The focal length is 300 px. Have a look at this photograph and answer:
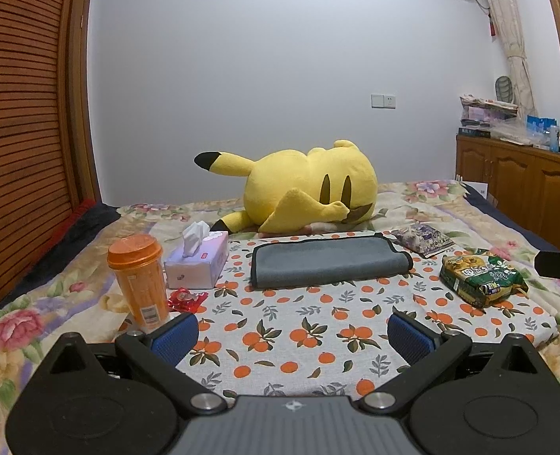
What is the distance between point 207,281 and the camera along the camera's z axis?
50.5 cm

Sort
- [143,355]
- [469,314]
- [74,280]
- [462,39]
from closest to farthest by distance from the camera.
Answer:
1. [143,355]
2. [469,314]
3. [74,280]
4. [462,39]

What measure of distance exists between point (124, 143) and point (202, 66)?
2.349ft

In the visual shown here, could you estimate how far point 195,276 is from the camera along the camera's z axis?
50.3cm

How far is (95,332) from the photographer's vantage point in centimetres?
41.0

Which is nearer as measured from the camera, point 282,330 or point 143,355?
point 143,355

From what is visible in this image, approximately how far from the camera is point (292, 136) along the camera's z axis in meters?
1.781

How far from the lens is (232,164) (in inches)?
31.02

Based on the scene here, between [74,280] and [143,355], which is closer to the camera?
[143,355]

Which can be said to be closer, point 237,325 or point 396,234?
point 237,325

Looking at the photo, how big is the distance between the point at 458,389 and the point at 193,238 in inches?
19.37

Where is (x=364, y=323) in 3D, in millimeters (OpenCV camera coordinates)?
(120, 136, 389)

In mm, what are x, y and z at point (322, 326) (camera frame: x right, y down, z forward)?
(59, 138, 394)

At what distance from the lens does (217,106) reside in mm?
1696

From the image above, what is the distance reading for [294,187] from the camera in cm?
70.2

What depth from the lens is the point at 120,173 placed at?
1786 mm

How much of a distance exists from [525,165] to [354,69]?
1.182 m

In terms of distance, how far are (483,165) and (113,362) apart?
203.0cm

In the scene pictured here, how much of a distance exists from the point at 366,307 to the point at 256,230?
18.62 inches

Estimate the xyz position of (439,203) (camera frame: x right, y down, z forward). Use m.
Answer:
(0.595, -0.098, 0.987)

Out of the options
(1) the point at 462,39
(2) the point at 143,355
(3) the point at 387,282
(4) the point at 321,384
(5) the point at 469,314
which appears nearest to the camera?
(2) the point at 143,355

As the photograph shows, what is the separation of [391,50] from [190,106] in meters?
1.356

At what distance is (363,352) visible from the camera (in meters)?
0.332
